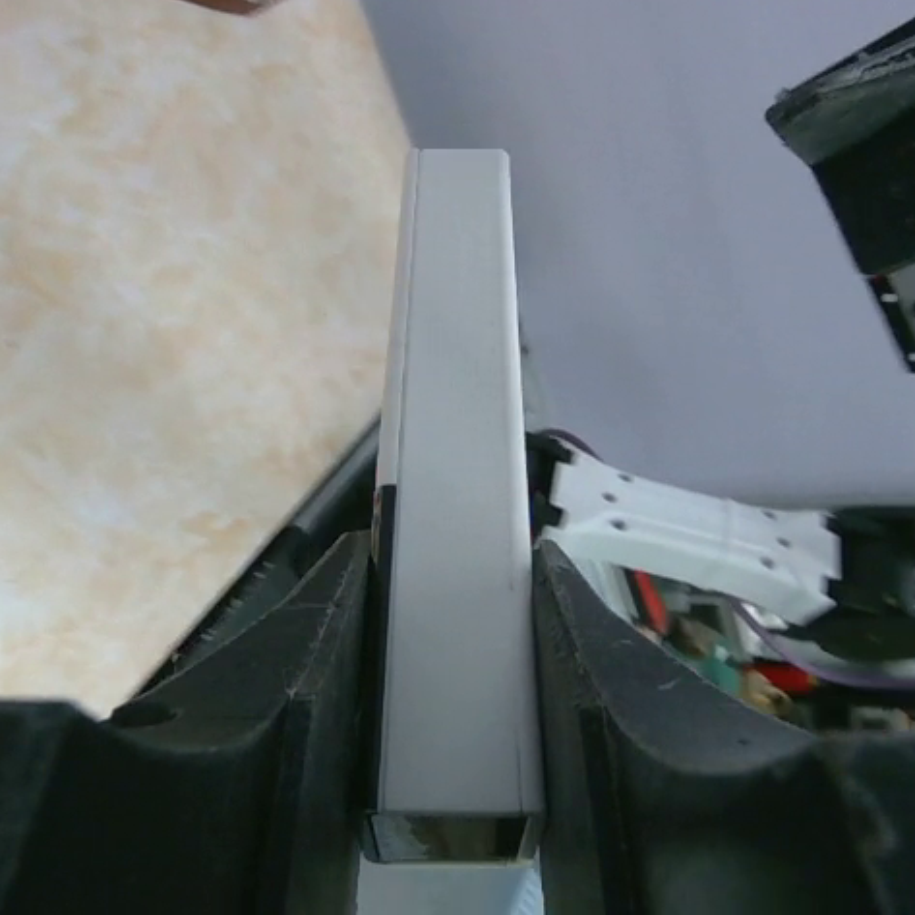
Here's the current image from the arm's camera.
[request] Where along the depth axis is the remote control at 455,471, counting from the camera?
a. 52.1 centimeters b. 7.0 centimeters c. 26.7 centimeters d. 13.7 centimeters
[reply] d.
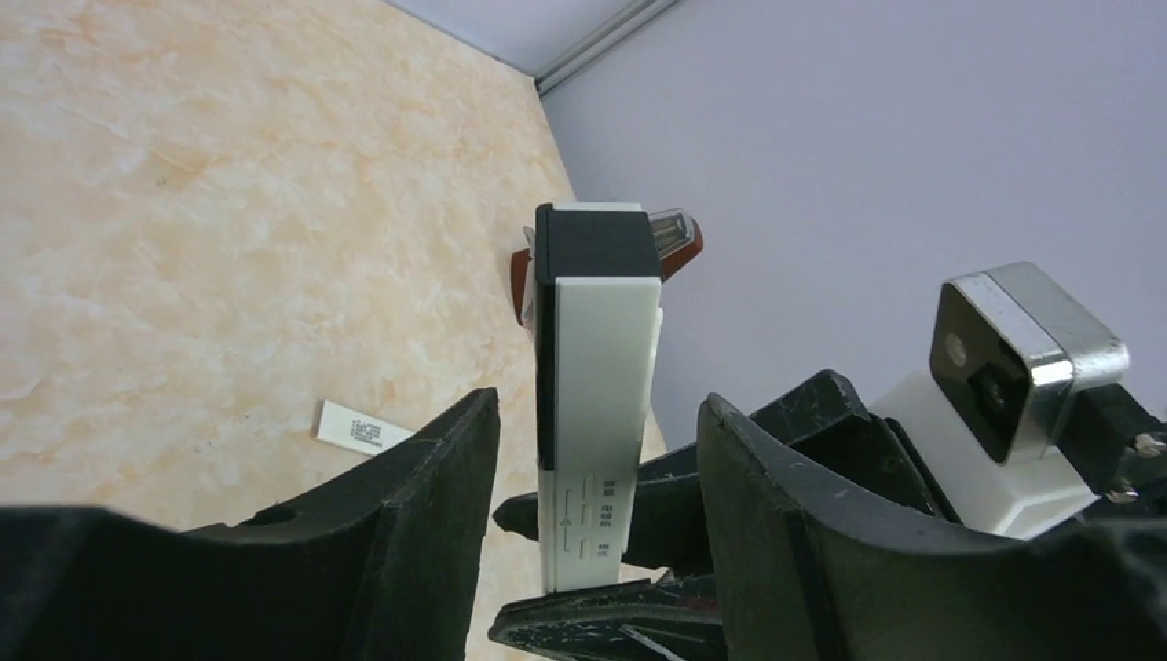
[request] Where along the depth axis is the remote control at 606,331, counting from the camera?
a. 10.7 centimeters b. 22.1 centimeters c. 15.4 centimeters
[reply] a.
